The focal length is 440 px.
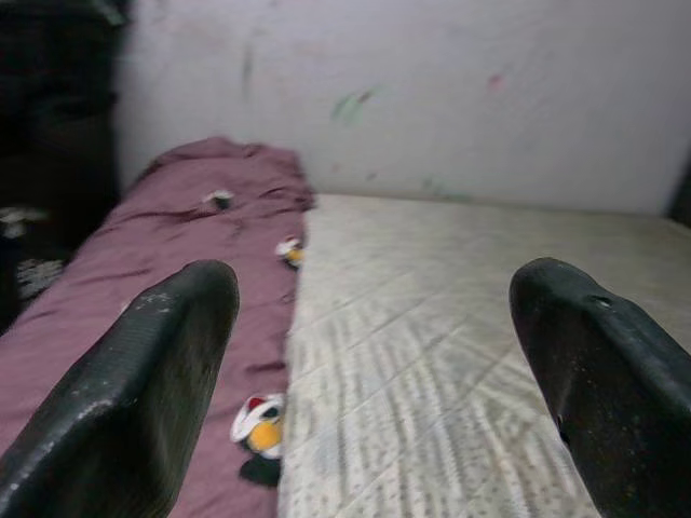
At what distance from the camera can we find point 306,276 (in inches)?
35.36

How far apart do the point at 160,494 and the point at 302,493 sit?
47.1cm

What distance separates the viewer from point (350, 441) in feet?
1.81

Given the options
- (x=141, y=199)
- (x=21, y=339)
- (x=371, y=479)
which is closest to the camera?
(x=371, y=479)

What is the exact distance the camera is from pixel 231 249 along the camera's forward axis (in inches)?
35.93

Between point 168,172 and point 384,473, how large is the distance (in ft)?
3.07

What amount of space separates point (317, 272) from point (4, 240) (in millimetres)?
721

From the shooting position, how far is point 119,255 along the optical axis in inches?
33.45

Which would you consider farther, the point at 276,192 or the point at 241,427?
the point at 276,192

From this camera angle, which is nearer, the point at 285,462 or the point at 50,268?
the point at 285,462

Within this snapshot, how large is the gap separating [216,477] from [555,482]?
0.39 meters

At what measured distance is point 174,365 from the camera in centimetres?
6.9

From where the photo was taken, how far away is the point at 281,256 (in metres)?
0.92

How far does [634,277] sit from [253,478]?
0.97 meters

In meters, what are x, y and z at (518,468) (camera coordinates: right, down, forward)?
(0.207, 0.254, 0.535)

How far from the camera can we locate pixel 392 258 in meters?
1.00

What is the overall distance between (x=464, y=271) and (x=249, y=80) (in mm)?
781

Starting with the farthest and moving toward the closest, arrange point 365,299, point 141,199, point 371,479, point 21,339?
point 141,199
point 365,299
point 21,339
point 371,479

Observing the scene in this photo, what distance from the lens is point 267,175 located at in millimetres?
1176

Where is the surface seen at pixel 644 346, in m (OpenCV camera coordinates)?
(0.043, 0.013, 0.064)

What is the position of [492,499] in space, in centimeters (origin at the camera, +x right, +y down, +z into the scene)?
(16.3, 27.0, 49.6)

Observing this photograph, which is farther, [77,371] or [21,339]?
[21,339]

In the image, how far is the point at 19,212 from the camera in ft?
3.21
